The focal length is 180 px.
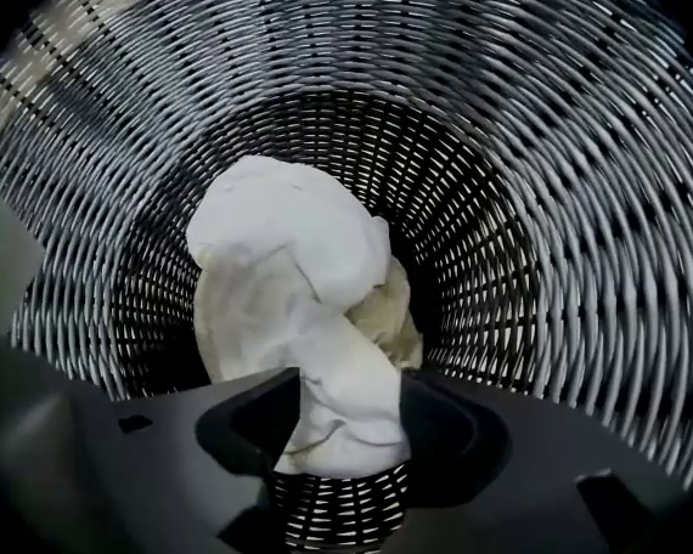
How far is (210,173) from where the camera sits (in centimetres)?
15.4

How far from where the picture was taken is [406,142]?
0.15 metres

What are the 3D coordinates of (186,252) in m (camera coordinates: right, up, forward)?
(-0.186, 0.030, 0.177)

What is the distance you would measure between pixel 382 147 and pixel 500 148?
0.12 m

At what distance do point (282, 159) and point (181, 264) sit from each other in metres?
0.17

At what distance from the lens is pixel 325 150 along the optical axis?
0.19m

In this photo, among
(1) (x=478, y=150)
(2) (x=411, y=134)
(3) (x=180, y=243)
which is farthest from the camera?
(3) (x=180, y=243)

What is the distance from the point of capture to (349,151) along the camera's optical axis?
184 mm

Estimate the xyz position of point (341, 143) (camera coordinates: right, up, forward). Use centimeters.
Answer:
(-0.7, 14.6, 17.9)

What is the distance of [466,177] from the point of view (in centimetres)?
12.2

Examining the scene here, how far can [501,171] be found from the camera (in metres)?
0.09

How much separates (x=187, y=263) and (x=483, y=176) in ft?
0.99

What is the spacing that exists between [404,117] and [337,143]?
0.08m

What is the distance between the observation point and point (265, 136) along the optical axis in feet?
0.53

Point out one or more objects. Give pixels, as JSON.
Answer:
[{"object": "crumpled white cloth", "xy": [283, 276]}]

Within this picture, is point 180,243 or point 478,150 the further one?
point 180,243

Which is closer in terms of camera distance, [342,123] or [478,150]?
[478,150]

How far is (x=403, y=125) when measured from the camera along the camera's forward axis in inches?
5.38
